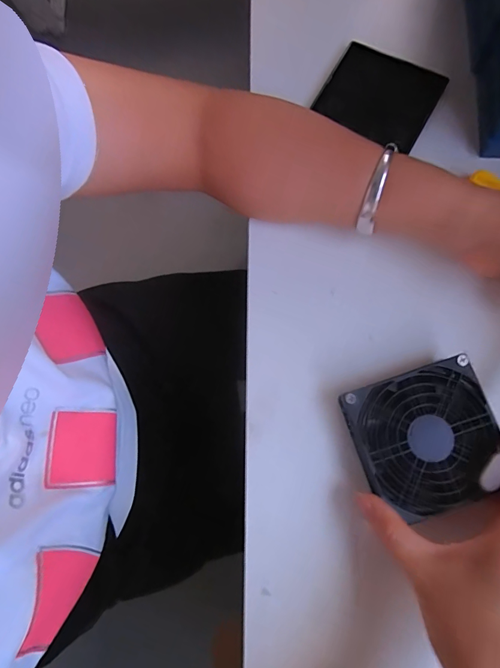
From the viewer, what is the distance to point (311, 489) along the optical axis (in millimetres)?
278

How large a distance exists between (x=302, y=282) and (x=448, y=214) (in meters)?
0.116

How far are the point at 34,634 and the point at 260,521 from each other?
5.75 inches

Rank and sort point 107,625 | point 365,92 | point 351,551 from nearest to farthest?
point 351,551 → point 365,92 → point 107,625

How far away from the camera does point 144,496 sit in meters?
0.460

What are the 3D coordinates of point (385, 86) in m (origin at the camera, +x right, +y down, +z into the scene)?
(0.125, -0.225, 0.339)

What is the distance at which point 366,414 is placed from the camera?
0.259m

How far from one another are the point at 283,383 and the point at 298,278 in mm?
88

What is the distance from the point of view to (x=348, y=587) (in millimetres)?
256

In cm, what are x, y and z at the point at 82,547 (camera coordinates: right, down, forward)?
(-11.0, 14.2, 25.6)

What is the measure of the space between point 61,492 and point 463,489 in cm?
26.7

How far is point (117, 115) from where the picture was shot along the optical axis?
0.259 metres

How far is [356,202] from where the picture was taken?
0.274m

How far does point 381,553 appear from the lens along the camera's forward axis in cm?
25.4

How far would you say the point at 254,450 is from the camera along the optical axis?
0.947 feet

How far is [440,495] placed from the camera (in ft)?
0.794

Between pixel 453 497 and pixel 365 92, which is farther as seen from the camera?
pixel 365 92

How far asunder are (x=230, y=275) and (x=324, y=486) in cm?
38.2

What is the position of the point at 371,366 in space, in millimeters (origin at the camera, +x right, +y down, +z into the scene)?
(95, 26, 290)

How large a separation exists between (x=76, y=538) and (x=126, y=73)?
31.2 cm

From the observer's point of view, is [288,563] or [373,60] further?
[373,60]

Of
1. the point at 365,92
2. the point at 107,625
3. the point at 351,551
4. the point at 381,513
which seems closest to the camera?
the point at 381,513

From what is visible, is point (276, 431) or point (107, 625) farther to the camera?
point (107, 625)
